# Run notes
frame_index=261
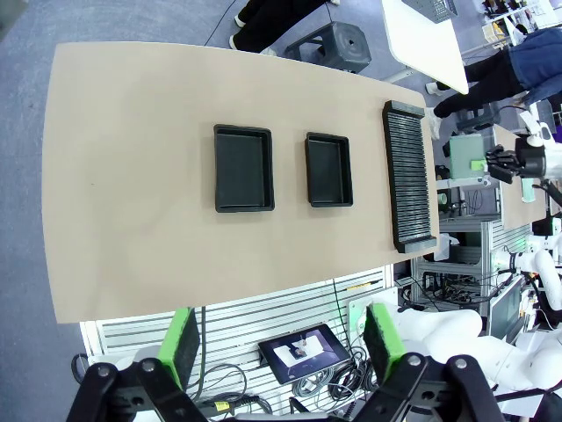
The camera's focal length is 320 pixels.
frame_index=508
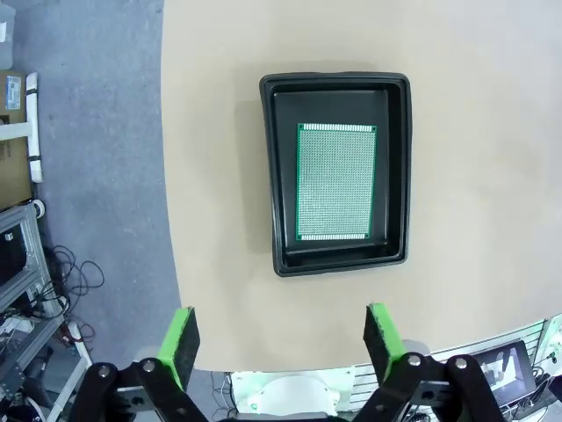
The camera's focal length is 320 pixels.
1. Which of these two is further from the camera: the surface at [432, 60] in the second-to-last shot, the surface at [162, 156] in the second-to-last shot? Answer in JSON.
{"estimate": "surface at [432, 60] in the second-to-last shot"}
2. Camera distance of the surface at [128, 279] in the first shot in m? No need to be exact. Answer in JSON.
{"estimate_m": 0.58}
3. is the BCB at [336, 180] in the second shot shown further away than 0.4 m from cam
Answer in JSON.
{"estimate": false}
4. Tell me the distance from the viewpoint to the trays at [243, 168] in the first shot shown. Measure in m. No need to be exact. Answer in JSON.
{"estimate_m": 0.72}
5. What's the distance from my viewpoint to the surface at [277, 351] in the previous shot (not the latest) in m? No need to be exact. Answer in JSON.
{"estimate_m": 0.85}
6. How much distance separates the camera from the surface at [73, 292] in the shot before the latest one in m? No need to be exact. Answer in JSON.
{"estimate_m": 0.53}
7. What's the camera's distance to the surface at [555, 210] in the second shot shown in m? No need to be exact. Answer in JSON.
{"estimate_m": 0.35}
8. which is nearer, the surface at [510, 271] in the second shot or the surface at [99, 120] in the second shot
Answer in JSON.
{"estimate": "surface at [510, 271] in the second shot"}
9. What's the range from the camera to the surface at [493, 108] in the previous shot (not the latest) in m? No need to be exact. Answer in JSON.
{"estimate_m": 2.37}
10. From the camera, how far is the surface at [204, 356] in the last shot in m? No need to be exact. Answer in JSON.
{"estimate_m": 0.37}
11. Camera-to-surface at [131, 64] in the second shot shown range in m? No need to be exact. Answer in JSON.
{"estimate_m": 1.02}
